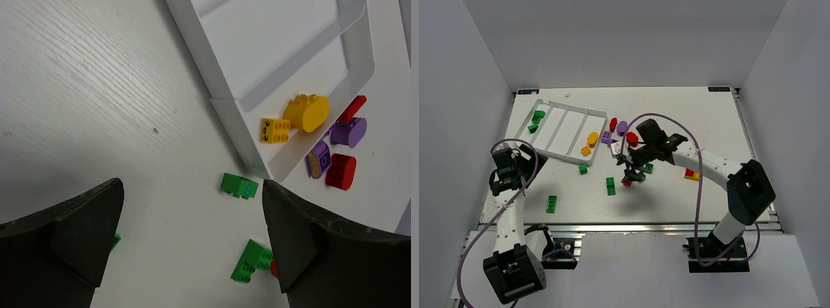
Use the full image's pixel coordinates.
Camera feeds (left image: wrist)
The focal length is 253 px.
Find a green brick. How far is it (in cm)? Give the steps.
Pixel: (239, 186)
Edge pixels: (221, 181), (255, 192)
Apparent size = √((255 - 221)² + (192 - 181)²) = 36 px
True size ≈ 4.4 cm
Depth = focal length × true size / apparent size = 253 × 4.4 / 36 = 30.9 cm
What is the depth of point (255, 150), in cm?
28.6
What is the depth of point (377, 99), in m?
0.51
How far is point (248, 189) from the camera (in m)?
0.30
